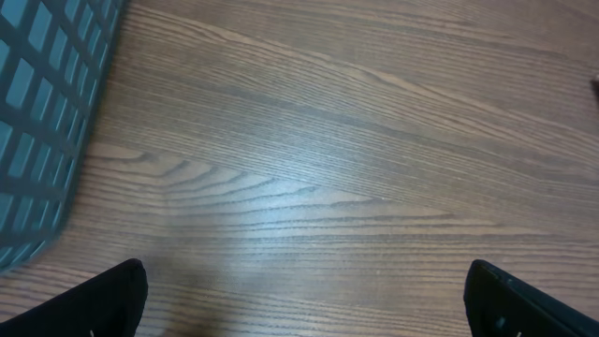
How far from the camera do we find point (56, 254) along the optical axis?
275 millimetres

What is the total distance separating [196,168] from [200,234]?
68 mm

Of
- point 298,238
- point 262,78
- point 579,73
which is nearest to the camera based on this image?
point 298,238

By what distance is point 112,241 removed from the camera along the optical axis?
0.939 ft

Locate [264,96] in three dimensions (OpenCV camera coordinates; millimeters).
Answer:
(-42, -83, 347)

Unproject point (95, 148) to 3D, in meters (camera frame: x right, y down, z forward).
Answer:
(-0.203, -0.021, 0.298)

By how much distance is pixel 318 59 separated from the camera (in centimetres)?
37.2

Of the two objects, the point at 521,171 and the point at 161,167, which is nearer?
the point at 161,167

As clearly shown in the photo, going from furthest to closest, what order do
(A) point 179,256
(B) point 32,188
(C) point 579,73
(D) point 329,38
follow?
(C) point 579,73 > (D) point 329,38 > (A) point 179,256 > (B) point 32,188

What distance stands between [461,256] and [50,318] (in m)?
0.397

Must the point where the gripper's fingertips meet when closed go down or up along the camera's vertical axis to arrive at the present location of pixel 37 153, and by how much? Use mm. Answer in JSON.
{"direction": "up", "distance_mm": 44}

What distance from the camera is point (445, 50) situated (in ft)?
1.373

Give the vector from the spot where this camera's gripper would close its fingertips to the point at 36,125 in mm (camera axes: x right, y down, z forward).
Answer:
(-173, -62, 103)

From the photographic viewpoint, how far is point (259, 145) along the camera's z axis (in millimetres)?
335

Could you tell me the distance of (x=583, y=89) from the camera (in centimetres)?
46.4

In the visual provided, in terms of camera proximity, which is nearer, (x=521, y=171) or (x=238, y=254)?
(x=238, y=254)

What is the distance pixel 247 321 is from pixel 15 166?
0.744ft

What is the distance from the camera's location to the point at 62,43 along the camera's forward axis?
21.0 centimetres

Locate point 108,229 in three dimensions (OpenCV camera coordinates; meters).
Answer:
(-0.184, 0.057, 0.287)

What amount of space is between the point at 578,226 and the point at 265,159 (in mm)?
435

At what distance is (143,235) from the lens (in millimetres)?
293

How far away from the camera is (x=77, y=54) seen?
0.233 meters

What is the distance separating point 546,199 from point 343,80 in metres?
0.320

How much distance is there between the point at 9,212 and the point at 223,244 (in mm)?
165

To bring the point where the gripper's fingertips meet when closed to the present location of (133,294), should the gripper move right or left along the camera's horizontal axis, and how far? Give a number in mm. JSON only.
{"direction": "left", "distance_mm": 48}

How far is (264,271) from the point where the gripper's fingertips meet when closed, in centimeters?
23.1

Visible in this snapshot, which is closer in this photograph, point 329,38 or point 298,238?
point 298,238
